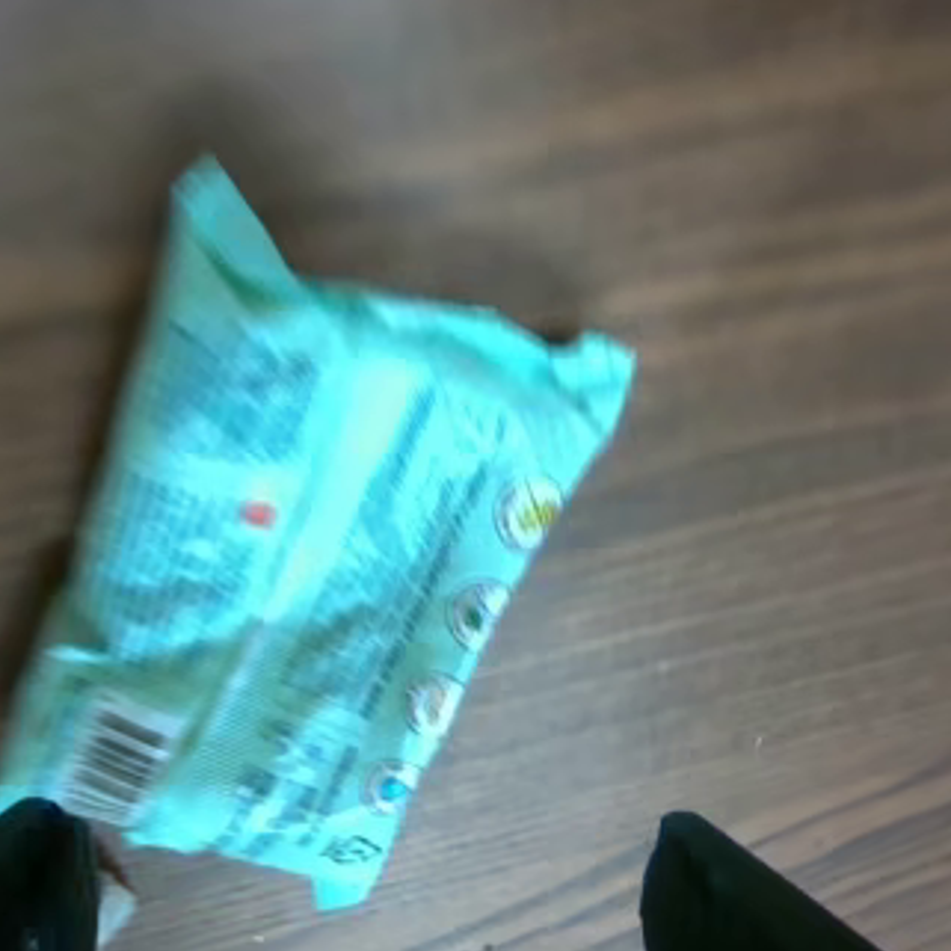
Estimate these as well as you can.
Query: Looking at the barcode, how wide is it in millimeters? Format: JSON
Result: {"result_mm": 15}
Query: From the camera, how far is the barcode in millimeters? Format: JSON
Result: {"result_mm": 170}
